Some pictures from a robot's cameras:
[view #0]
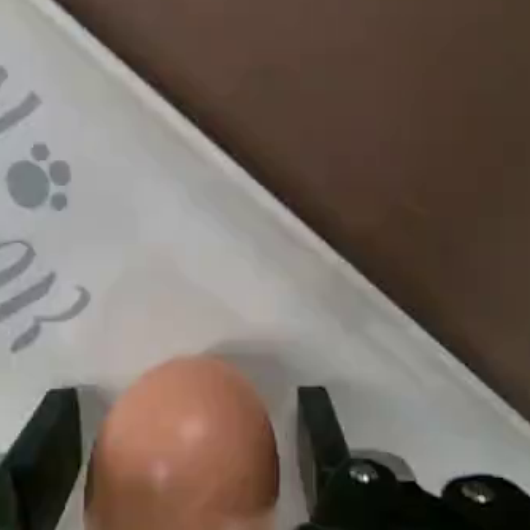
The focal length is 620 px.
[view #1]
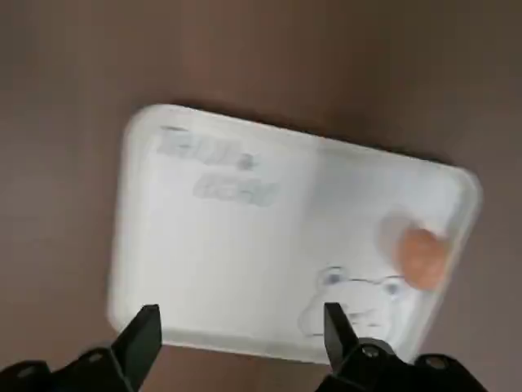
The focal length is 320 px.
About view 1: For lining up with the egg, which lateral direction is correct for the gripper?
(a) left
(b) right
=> b
